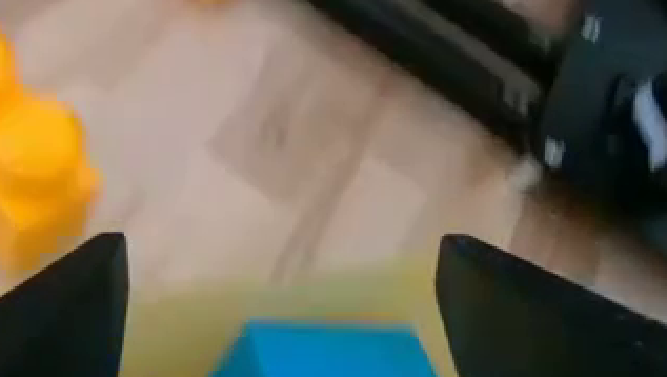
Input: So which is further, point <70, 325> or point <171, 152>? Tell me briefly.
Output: Point <171, 152>, by depth.
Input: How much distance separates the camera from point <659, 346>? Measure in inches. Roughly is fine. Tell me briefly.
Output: About 3 inches.
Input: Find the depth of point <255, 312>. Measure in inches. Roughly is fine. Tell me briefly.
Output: Roughly 8 inches from the viewpoint.
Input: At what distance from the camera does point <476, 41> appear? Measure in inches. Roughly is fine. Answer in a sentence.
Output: The depth is 14 inches.
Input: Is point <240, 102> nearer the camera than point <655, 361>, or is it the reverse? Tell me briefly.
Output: Point <655, 361>, by the look of it.
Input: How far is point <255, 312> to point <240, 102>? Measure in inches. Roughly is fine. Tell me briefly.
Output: approx 4 inches
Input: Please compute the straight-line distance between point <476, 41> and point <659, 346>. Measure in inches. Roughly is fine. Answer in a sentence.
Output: It's about 12 inches.
